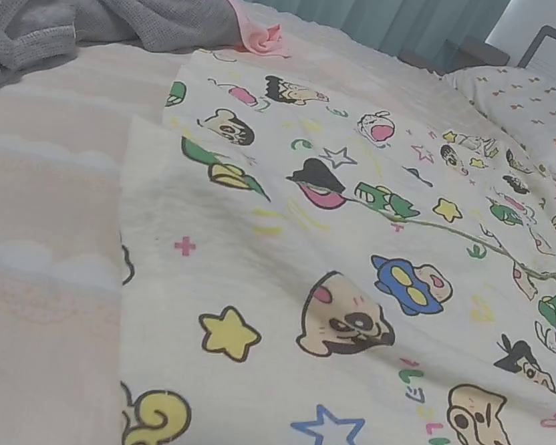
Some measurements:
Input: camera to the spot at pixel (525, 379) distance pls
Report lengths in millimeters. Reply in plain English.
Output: I'd say 148mm.
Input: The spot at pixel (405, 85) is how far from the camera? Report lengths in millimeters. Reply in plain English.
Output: The spot at pixel (405, 85) sits about 781mm away.
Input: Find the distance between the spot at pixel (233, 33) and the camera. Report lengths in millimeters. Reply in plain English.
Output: Somewhere near 441mm.
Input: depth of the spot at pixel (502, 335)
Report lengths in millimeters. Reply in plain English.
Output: That's 166mm.
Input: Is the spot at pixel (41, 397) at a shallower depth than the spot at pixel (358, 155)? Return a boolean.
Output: true
